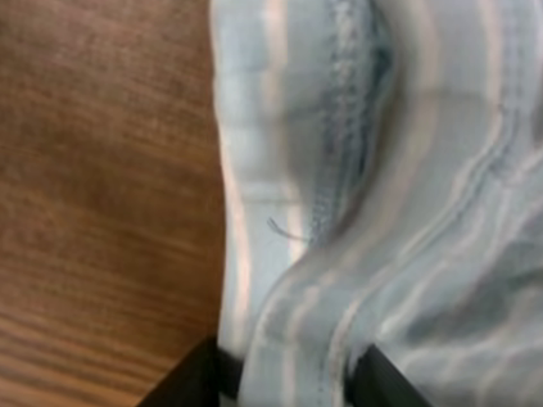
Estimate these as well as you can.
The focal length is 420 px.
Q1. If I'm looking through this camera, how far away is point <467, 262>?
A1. 8.0 cm

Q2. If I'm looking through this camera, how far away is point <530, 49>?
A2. 6.6 cm

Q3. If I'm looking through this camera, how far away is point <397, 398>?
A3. 6.5 cm

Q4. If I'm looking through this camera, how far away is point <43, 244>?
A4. 8.6 cm

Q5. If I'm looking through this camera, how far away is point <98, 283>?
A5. 8.9 cm

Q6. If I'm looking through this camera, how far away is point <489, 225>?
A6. 7.7 cm

